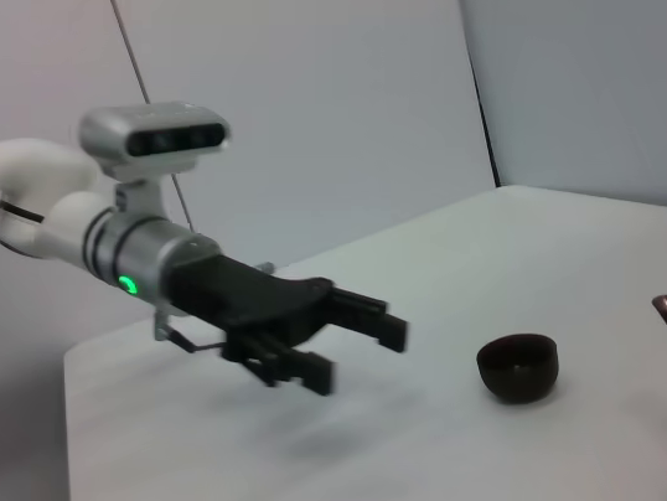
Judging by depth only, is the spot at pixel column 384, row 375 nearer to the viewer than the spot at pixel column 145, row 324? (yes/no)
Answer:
yes
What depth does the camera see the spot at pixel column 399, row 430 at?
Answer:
19.5 inches
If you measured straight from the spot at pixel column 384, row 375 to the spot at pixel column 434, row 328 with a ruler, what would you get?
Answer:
3.2 inches
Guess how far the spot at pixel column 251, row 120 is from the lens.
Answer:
34.8 inches
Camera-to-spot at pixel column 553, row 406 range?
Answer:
18.6 inches
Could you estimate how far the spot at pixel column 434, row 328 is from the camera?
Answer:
25.0 inches
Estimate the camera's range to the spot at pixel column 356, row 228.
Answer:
37.7 inches
